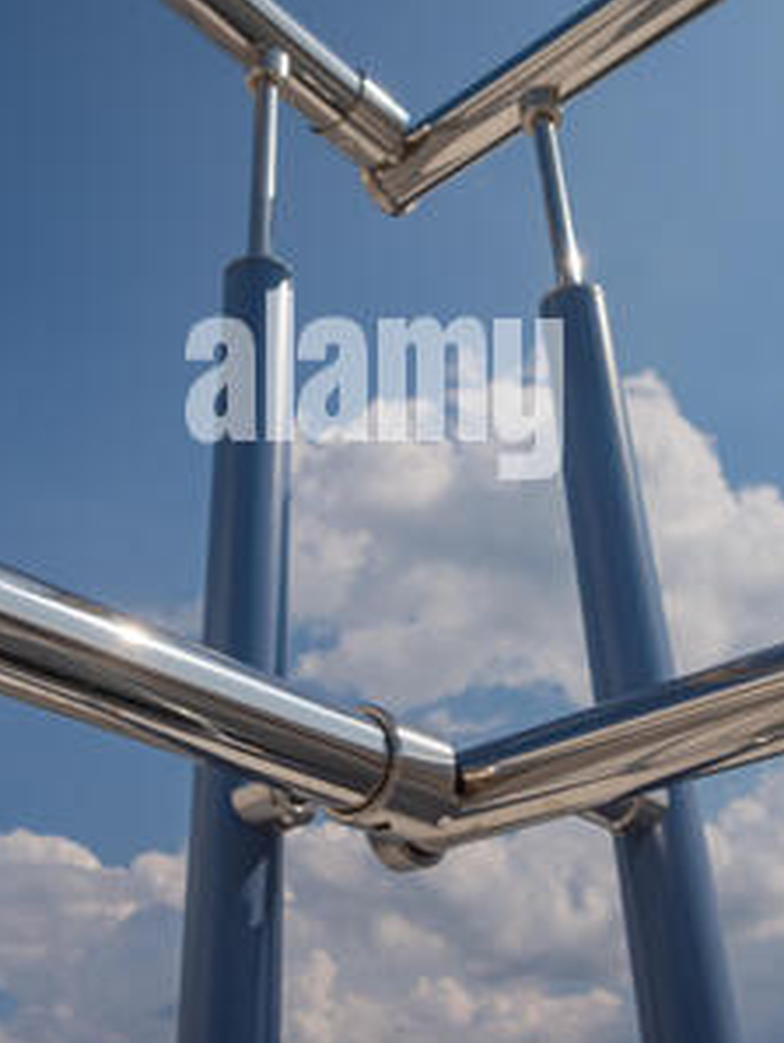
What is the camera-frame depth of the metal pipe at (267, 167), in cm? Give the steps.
Edge pixels: (269, 54), (265, 257)
Physical size across the view: about 14.5 cm
Size in pixels = sqrt((269 - 265)^2 + (257 - 54)^2) = 203 px
Focal length: about 1120 px
Depth = focal length * physical size / size in pixels = 1120 * 14.5 / 203 = 80.0 cm
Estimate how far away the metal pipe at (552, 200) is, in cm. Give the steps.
Edge pixels: (537, 95), (568, 285)
Physical size across the view: about 13.9 cm
Size in pixels = sqrt((568 - 537)^2 + (285 - 95)^2) = 193 px
Depth = focal length * physical size / size in pixels = 1120 * 13.9 / 193 = 80.7 cm
